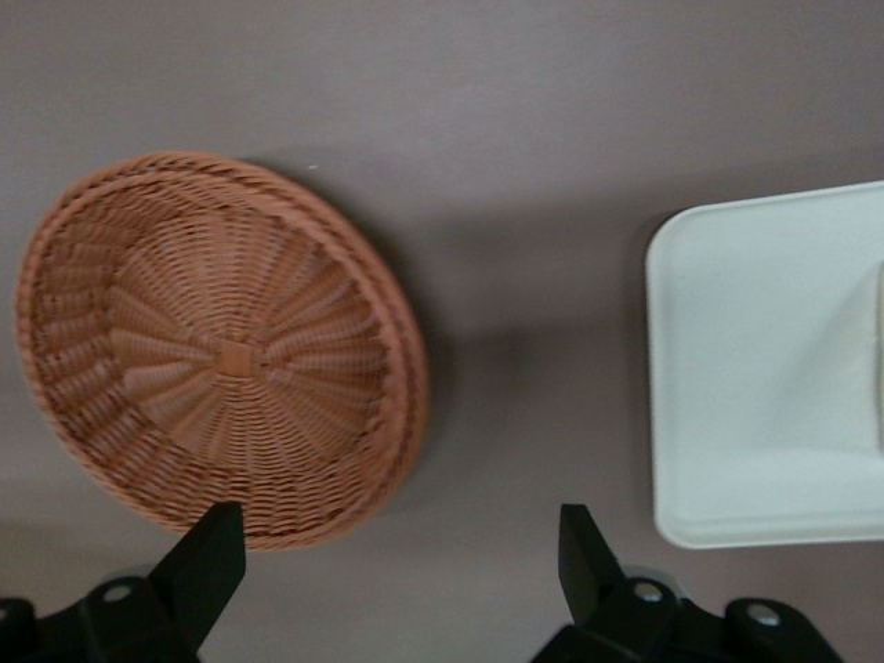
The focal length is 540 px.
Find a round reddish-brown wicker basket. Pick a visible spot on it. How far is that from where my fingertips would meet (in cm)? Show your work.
Where the fingertips would meet: at (406, 510), depth ≈ 16.3 cm
Round reddish-brown wicker basket: at (223, 346), depth ≈ 40.1 cm
Forward = object depth − fingertip depth = 40.1 − 16.3 = 23.8 cm
Right of the fingertips ≈ -15.5 cm
Down from the fingertips ≈ -4.7 cm
Total distance = √(forward² + right² + down²) = √(23.8² + (-15.5)² + (-4.7)²) = 28.8 cm
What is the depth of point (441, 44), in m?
0.328
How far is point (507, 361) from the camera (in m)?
0.395
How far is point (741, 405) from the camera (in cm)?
38.5
